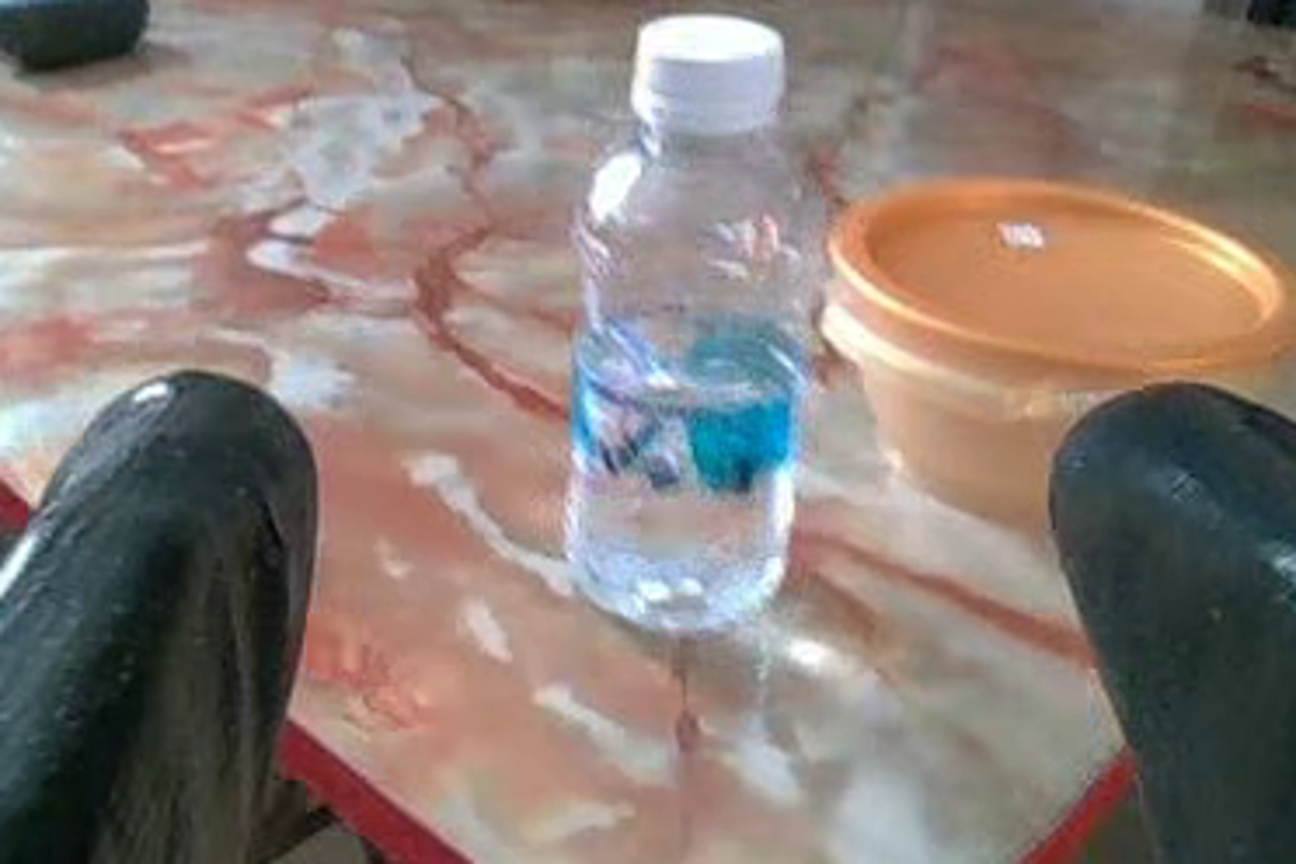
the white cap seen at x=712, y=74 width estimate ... 1.2 inches
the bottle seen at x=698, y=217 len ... 5.5 inches
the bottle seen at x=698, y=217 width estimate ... 1.9 inches
